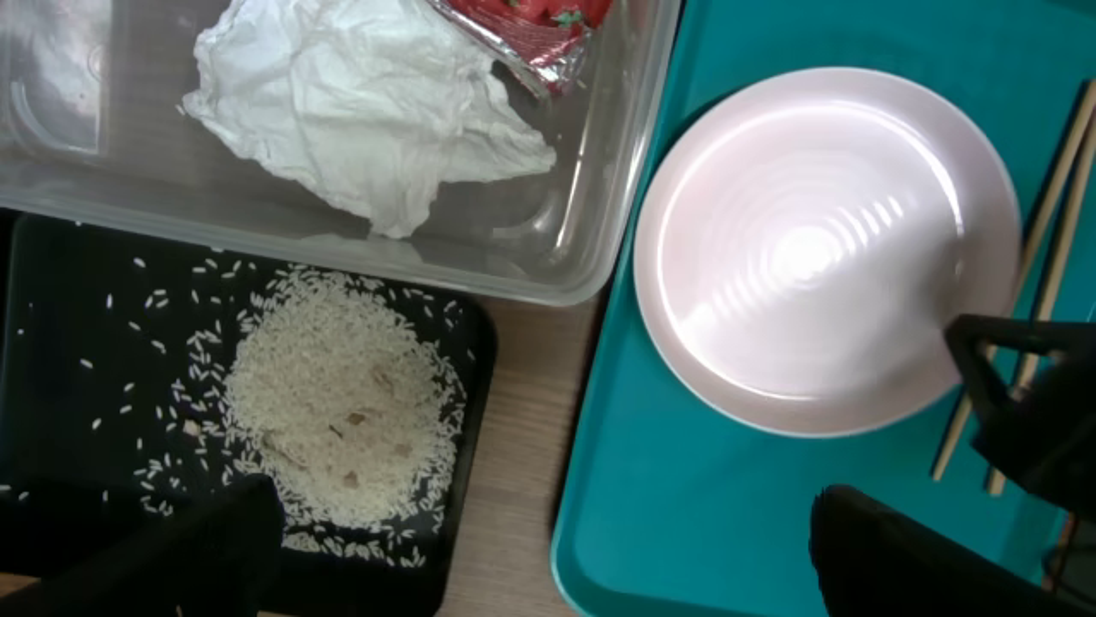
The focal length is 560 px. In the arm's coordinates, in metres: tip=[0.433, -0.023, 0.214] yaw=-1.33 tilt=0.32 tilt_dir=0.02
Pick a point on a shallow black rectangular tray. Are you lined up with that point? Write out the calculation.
Shallow black rectangular tray: pixel (65, 461)
Spot straight below the gripper: (519, 315)
Offset right in the image ≈ -0.254 m
Offset up in the image ≈ -0.083 m
Image right, in the arm's axes = (cos(yaw), sin(yaw)) = (cos(-1.33), sin(-1.33)) = (0.238, -0.971)
Image up, in the arm's axes = (-sin(yaw), cos(yaw)) = (0.971, 0.238)
Move = offset right × image right + offset up × image up = -0.254 × (0.238, -0.971) + (-0.083) × (0.971, 0.238) = (-0.141, 0.227) m
New position = tip + move = (0.433, -0.023) + (-0.141, 0.227) = (0.292, 0.204) m
Length of the move = √((-0.141)² + 0.227²) = 0.267 m
Lined up (within 0.02 m)? 0.267 ≥ 0.02, so no
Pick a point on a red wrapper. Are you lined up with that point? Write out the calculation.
Red wrapper: pixel (535, 31)
Spot straight below the gripper: (519, 315)
Offset right in the image ≈ 0.006 m
Offset up in the image ≈ 0.139 m
Image right, in the arm's axes = (cos(yaw), sin(yaw)) = (cos(-1.33), sin(-1.33)) = (0.238, -0.971)
Image up, in the arm's axes = (-sin(yaw), cos(yaw)) = (0.971, 0.238)
Move = offset right × image right + offset up × image up = 0.006 × (0.238, -0.971) + 0.139 × (0.971, 0.238) = (0.136, 0.027) m
New position = tip + move = (0.433, -0.023) + (0.136, 0.027) = (0.569, 0.004) m
Length of the move = √(0.136² + 0.027²) = 0.139 m
Lined up (within 0.02 m)? 0.139 ≥ 0.02, so no
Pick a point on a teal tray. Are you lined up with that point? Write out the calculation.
Teal tray: pixel (679, 542)
Spot straight below the gripper: (519, 315)
Offset right in the image ≈ 0.097 m
Offset up in the image ≈ -0.140 m
Image right, in the arm's axes = (cos(yaw), sin(yaw)) = (cos(-1.33), sin(-1.33)) = (0.238, -0.971)
Image up, in the arm's axes = (-sin(yaw), cos(yaw)) = (0.971, 0.238)
Move = offset right × image right + offset up × image up = 0.097 × (0.238, -0.971) + (-0.140) × (0.971, 0.238) = (-0.113, -0.128) m
New position = tip + move = (0.433, -0.023) + (-0.113, -0.128) = (0.320, -0.151) m
Length of the move = √((-0.113)² + (-0.128)²) = 0.171 m
Lined up (within 0.02 m)? 0.171 ≥ 0.02, so no
